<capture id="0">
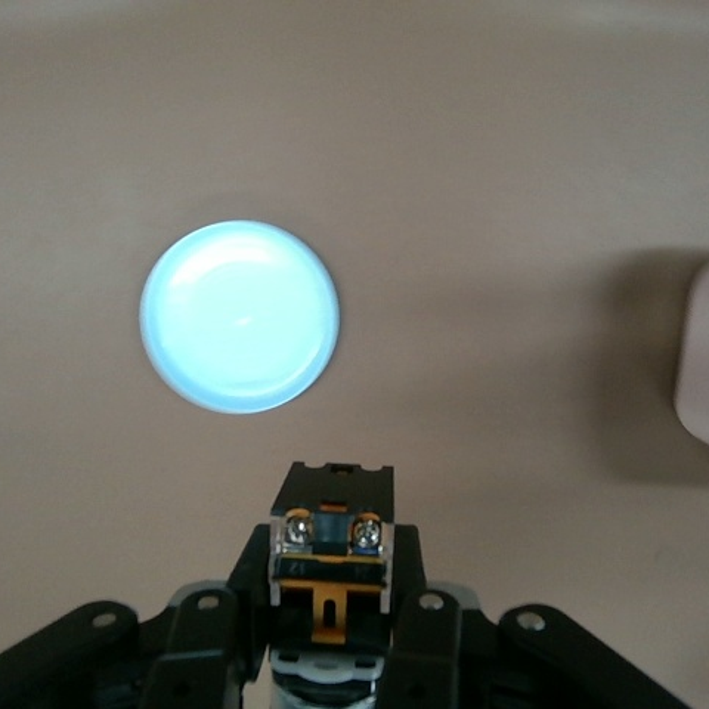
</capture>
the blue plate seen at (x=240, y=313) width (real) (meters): 0.194
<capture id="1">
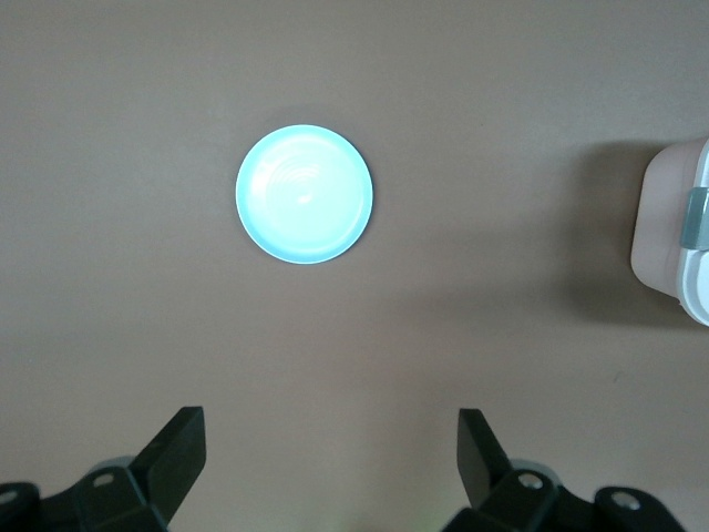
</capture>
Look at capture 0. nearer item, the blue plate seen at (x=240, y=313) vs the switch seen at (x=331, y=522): switch
